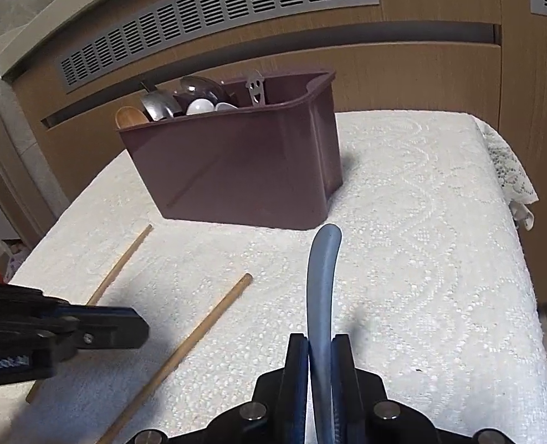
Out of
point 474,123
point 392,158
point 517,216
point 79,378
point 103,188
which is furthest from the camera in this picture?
point 103,188

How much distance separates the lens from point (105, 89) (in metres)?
0.549

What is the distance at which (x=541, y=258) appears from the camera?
479mm

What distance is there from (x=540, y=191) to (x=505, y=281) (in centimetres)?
35.9

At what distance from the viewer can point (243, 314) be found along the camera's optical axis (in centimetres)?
21.8

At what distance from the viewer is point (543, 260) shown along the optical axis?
1.575 ft

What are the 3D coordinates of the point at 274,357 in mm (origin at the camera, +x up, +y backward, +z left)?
(-77, -185, 1)

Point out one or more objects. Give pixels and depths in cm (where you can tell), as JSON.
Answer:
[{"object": "grey-blue spoon", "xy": [320, 299]}, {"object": "maroon utensil bin", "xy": [242, 168], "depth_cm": 24.6}]

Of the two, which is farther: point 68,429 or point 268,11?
point 268,11

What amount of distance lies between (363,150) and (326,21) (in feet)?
0.618

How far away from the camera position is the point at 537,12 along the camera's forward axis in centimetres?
26.2

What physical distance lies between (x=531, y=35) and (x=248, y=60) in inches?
15.12

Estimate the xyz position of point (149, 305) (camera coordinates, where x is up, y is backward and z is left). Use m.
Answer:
(-0.062, -0.246, 0.097)

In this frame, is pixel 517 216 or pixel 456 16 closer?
pixel 456 16

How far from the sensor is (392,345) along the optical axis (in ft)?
0.559

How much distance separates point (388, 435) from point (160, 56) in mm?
557

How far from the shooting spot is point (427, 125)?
0.363 metres

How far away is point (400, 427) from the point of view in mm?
60
